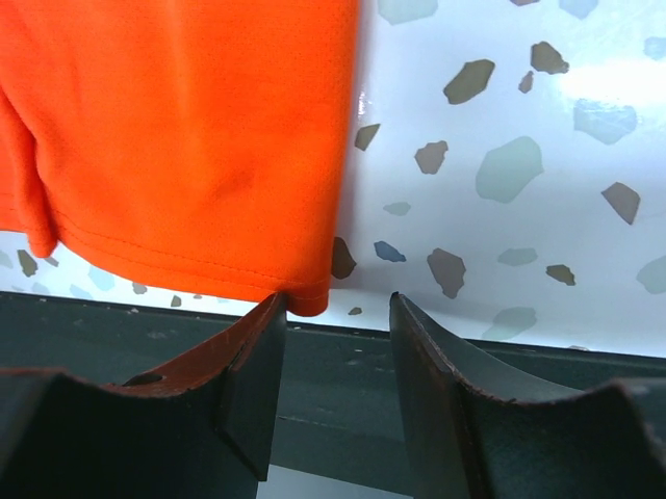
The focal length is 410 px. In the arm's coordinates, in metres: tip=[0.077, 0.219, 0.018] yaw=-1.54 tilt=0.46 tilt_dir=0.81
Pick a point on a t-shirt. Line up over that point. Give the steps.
T-shirt: pixel (174, 129)
Going straight down, the gripper lands at: (347, 286)
Gap right in the image ≈ -0.055 m
Gap up in the image ≈ 0.060 m
Image right, in the arm's axes = (cos(yaw), sin(yaw)) = (cos(-1.54), sin(-1.54)) = (0.031, -1.000)
Image up, in the arm's axes = (-sin(yaw), cos(yaw)) = (1.000, 0.031)
Move = gap right × image right + gap up × image up = -0.055 × (0.031, -1.000) + 0.060 × (1.000, 0.031) = (0.058, 0.057) m
Target = tip + move = (0.077, 0.219) + (0.058, 0.057) = (0.135, 0.276) m
Distance to move = √(0.058² + 0.057²) = 0.081 m
Lined up before the move (within 0.02 m)? 0.081 ≥ 0.02, so no
